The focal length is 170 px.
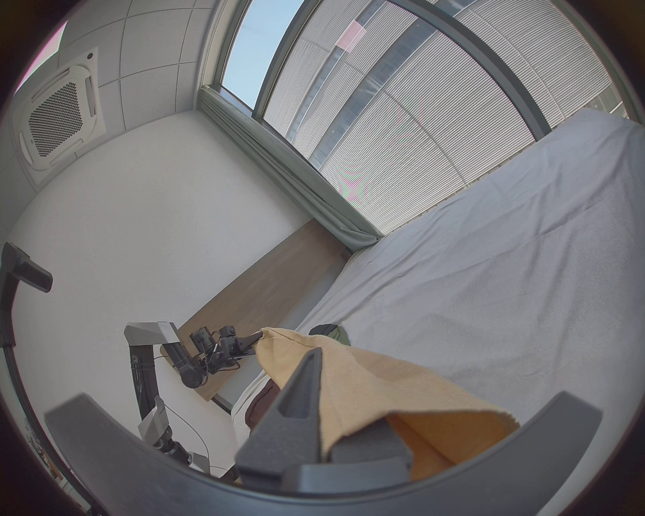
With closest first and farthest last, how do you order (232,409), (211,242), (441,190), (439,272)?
(439,272) < (232,409) < (441,190) < (211,242)

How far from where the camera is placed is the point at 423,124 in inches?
30.76

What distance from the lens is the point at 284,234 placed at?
135.5 cm

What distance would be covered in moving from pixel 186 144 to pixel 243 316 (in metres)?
1.62

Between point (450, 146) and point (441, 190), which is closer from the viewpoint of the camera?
point (450, 146)

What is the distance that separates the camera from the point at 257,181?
1.42 metres

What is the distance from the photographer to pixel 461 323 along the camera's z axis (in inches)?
11.17

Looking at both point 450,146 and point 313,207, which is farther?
point 313,207

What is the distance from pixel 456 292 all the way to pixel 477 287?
5.6 centimetres

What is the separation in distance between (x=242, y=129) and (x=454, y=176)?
1.74m

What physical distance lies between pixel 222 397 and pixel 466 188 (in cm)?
174.2

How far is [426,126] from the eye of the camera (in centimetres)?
77.9

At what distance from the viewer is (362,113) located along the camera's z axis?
0.93m

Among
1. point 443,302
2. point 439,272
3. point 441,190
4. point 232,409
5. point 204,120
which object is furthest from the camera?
point 204,120

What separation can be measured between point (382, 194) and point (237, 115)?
1484mm

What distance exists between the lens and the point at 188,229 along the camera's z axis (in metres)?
1.00

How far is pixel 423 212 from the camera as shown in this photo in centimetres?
108.2

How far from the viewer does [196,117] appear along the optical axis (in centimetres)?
133.7

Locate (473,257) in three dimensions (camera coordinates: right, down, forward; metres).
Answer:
(0.419, -0.002, 0.387)

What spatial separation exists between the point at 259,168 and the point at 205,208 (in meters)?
0.67

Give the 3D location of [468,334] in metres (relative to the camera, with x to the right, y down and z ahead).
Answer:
(0.278, 0.145, 0.251)

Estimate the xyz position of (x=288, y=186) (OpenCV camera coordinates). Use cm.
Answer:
(-28.4, -60.0, 138.3)

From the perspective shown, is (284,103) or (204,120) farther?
(204,120)
